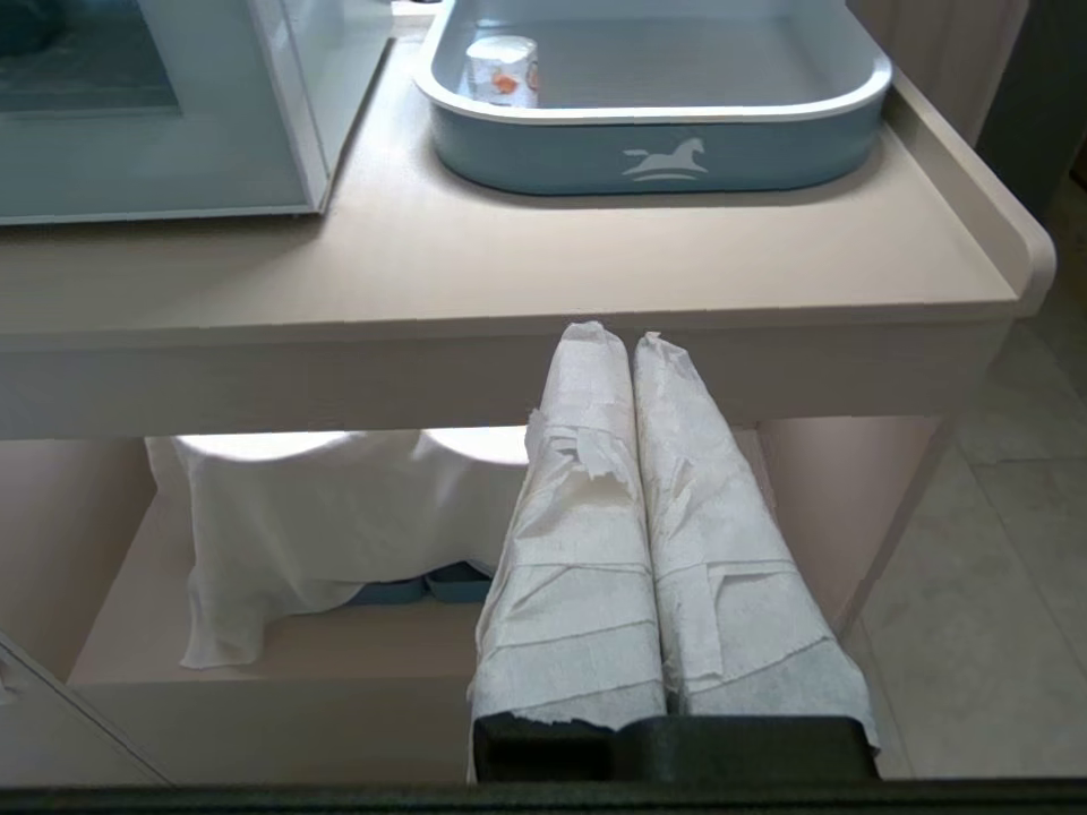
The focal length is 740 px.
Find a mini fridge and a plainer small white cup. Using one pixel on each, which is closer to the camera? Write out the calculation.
Mini fridge: pixel (41, 111), depth ≈ 42.4 cm
Plainer small white cup: pixel (498, 54), depth ≈ 51.6 cm
Compare the depths: 42.4 < 51.6
Answer: mini fridge
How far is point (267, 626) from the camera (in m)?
0.808
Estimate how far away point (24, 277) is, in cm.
45.4
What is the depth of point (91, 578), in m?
0.819
